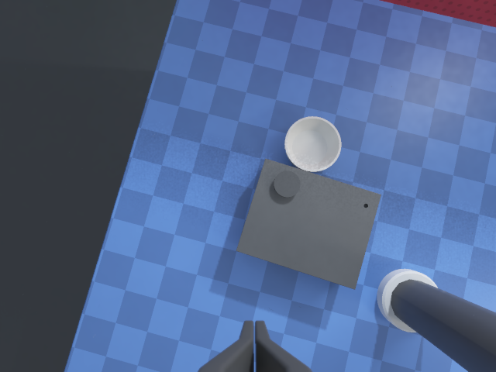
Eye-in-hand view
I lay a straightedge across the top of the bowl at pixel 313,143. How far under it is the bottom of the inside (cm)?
2.5

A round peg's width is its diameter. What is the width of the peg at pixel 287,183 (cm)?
3.7

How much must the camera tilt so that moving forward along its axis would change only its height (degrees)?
5

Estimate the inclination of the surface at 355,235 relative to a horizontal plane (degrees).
0

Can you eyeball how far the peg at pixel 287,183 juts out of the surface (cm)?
0.9

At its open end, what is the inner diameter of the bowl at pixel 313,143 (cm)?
8.0

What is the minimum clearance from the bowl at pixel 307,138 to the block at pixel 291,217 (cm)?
0.6

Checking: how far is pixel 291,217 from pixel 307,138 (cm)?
14.2

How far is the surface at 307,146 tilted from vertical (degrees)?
90

